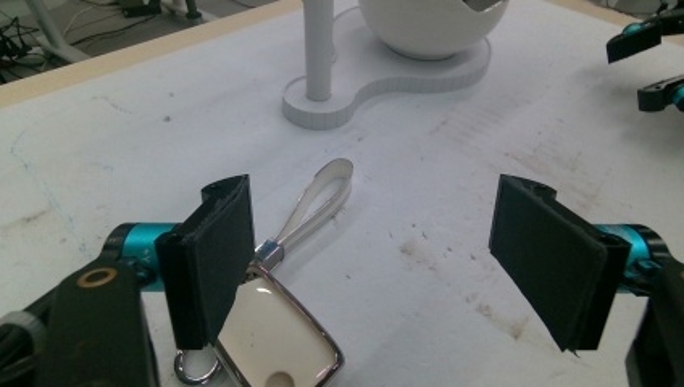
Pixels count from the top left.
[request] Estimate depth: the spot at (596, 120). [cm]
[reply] Its depth is about 30.7 centimetres.
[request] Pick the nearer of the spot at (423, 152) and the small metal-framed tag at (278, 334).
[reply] The small metal-framed tag at (278, 334), I think.
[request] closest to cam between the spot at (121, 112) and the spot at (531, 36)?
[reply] The spot at (121, 112), I think.
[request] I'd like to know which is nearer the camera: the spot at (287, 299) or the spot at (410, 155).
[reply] Pretty sure it's the spot at (287, 299).
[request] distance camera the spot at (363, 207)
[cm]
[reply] I'd estimate 22.5 centimetres.
